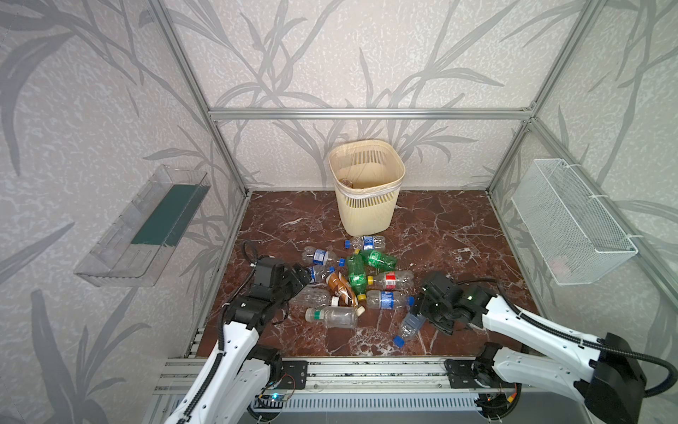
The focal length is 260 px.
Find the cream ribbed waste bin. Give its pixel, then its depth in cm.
(368, 176), 110.5 cm
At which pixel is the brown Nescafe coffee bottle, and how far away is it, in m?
(338, 280), 0.883 m
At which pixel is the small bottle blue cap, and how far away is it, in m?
(363, 242), 1.010 m
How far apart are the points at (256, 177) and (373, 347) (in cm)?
89.7
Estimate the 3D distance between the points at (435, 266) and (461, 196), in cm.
42.0
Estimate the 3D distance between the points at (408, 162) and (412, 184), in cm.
13.2
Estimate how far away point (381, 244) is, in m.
0.998
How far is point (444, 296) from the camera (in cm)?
62.1
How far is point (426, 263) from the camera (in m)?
0.997
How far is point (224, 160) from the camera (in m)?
1.107
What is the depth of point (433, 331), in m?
0.834
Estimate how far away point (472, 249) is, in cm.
103.5
